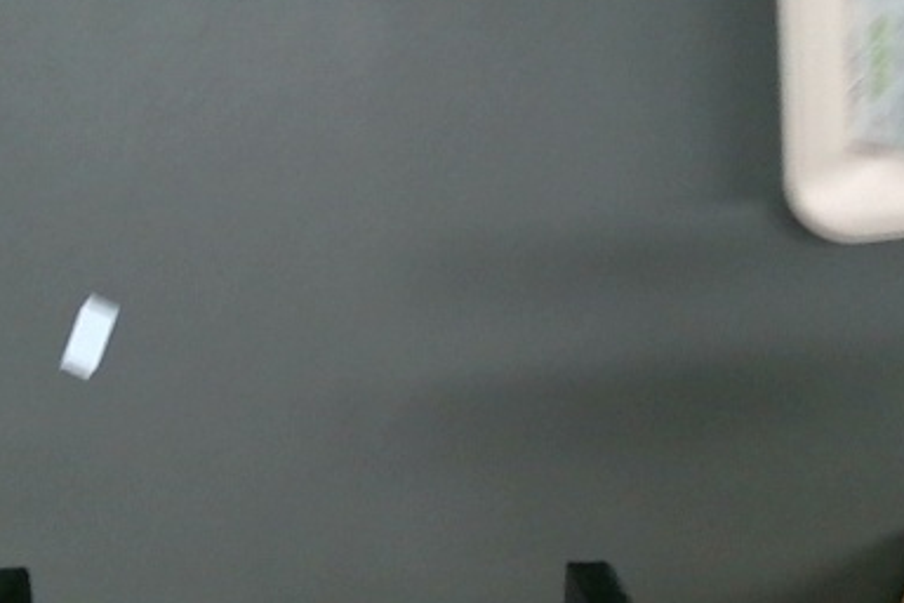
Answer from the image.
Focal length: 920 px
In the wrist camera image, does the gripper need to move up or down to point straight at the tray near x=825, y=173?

up

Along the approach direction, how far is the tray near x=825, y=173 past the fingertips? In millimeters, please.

279 mm

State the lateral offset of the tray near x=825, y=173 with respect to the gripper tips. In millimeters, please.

right 234 mm

